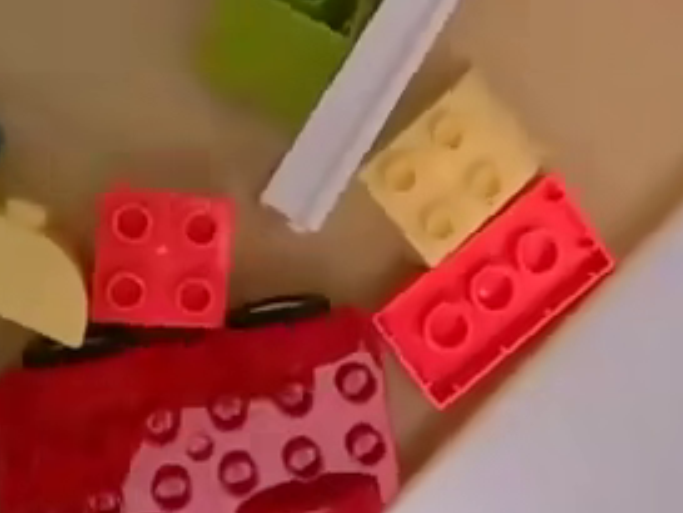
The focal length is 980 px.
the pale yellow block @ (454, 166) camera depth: 25.0 cm
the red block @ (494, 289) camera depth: 26.2 cm
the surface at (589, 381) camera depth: 28.3 cm
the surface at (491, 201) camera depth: 25.3 cm
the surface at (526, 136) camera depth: 27.3 cm
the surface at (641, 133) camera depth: 28.1 cm
